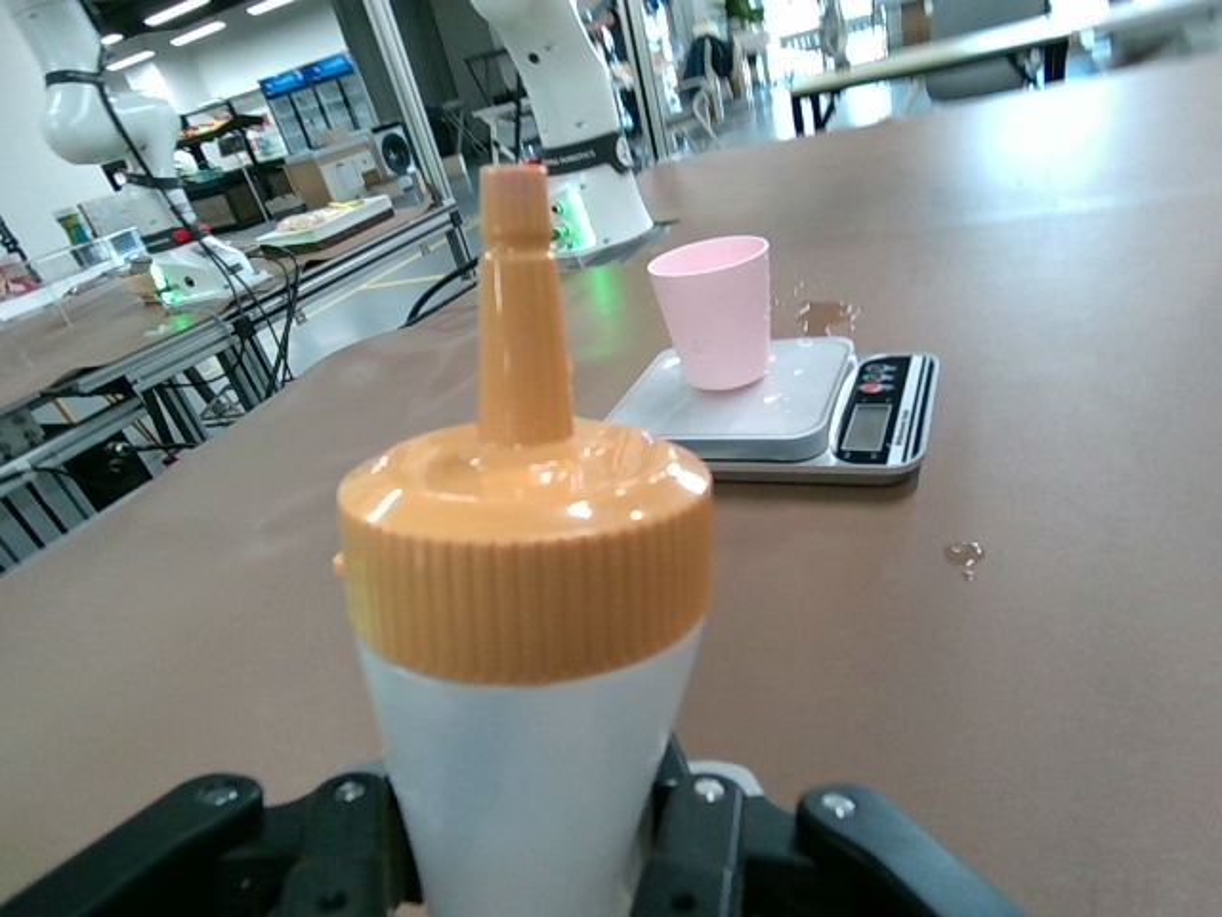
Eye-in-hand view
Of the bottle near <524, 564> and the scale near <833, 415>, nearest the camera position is the bottle.
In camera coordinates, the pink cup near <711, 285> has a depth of 435 mm.
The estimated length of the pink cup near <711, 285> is 102 mm.
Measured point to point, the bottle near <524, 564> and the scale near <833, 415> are 402 mm apart.
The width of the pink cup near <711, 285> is 66 mm.
